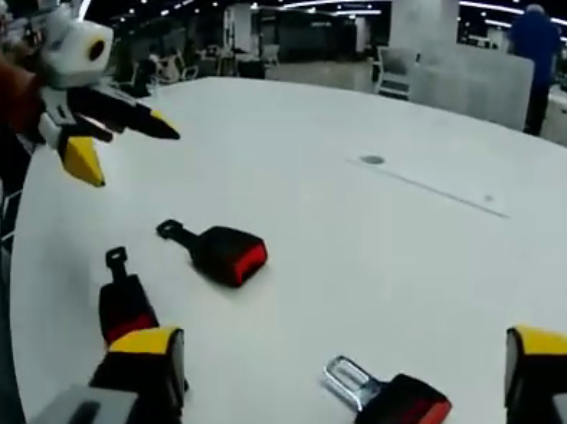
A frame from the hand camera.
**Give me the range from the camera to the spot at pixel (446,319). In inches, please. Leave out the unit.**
9

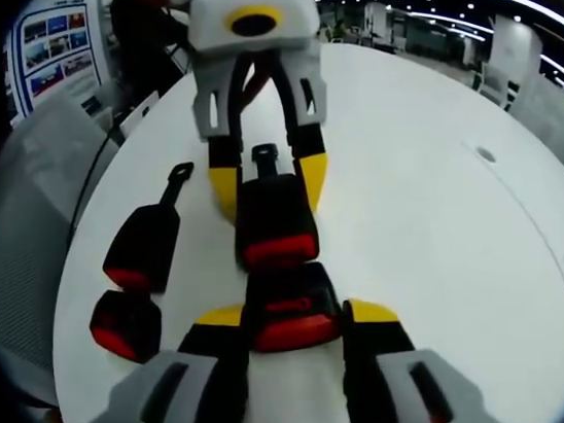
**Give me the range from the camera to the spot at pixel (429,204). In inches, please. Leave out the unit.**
7

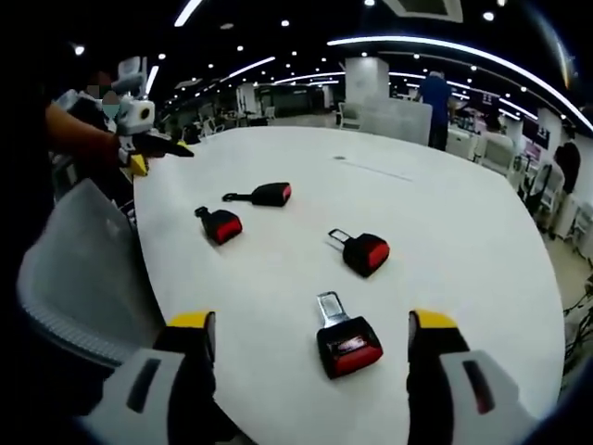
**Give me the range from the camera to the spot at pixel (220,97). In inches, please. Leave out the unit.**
191

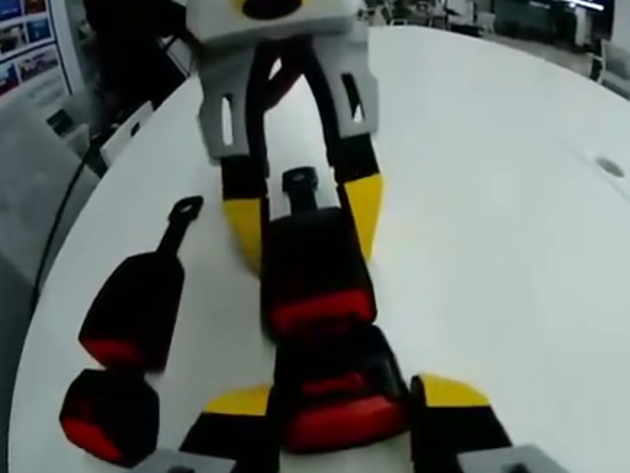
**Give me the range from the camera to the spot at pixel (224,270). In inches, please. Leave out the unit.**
7

